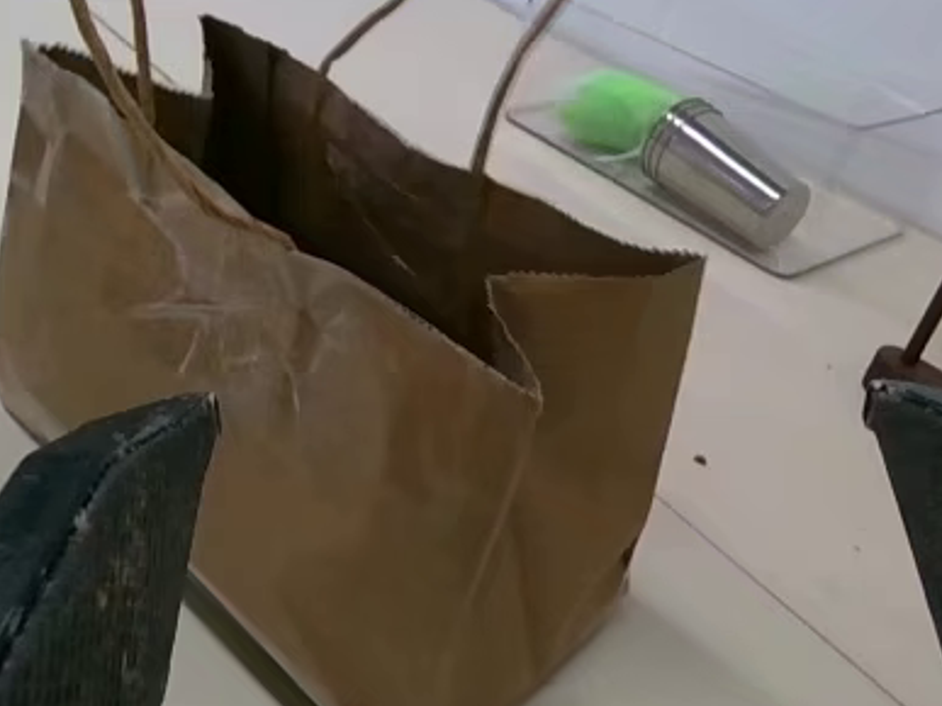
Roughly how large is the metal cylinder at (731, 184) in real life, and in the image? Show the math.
True span ≈ 10.1 cm
Edges: (657, 122), (789, 233)
Span in the image = √((789 − 657)² + (233 − 122)²) = 172 px
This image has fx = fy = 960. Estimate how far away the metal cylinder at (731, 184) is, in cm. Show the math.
Depth = focal length × true span ÷ span in the image = 960 × 10.1 ÷ 172 = 56.4 cm
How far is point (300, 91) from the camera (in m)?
0.264
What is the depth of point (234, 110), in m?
0.283
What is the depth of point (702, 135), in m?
0.556
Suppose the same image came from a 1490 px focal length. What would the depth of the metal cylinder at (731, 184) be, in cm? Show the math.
Depth = focal length × true span ÷ span in the image = 1490 × 10.1 ÷ 172 = 87.5 cm
